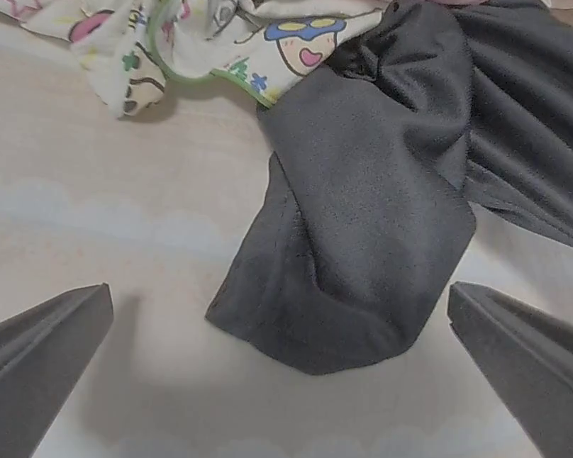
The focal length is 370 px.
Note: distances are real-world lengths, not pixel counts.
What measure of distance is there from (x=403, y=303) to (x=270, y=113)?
0.316ft

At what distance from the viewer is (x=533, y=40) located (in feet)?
0.51

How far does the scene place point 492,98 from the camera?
17.6cm

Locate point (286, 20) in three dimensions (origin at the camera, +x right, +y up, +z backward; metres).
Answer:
(0.000, 0.101, -0.161)

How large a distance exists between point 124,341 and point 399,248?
0.10 m

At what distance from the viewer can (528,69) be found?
0.16 meters

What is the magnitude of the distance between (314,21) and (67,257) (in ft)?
0.50

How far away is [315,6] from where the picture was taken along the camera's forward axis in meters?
0.15

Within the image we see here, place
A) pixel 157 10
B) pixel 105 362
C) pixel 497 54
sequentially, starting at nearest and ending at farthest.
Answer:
1. pixel 105 362
2. pixel 157 10
3. pixel 497 54

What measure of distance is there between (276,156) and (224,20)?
0.07 metres

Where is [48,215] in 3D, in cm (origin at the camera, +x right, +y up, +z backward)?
(-8.7, 0.0, -12.3)

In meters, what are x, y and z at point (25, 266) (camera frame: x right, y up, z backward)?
(-0.089, -0.018, -0.114)

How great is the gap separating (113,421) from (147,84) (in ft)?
0.41

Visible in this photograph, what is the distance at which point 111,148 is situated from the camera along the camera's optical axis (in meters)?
0.14

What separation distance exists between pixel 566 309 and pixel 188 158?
0.755 feet

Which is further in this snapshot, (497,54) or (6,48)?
(497,54)

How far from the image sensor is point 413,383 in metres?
0.15

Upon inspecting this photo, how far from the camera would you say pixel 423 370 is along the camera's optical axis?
15.4 cm

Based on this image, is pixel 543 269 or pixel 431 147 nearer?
pixel 431 147

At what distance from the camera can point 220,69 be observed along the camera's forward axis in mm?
152

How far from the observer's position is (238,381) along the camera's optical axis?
0.13 m

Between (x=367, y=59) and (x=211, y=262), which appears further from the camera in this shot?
(x=367, y=59)

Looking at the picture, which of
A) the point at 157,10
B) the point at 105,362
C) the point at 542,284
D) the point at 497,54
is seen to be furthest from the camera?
the point at 542,284
